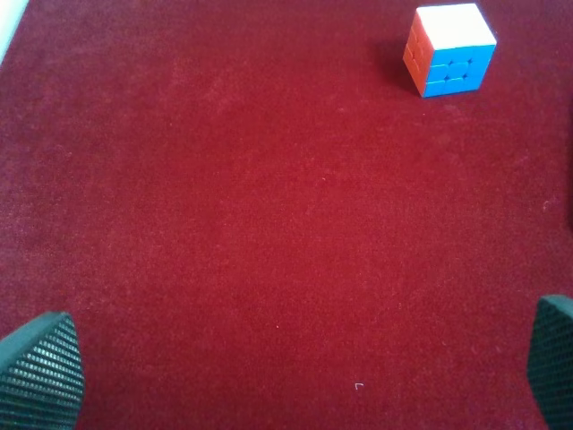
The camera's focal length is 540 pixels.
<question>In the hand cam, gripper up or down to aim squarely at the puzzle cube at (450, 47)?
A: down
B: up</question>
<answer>B: up</answer>
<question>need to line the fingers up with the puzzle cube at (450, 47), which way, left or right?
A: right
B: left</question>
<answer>A: right</answer>
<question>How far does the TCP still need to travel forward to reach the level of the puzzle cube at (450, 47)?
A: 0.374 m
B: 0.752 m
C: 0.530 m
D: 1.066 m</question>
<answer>A: 0.374 m</answer>
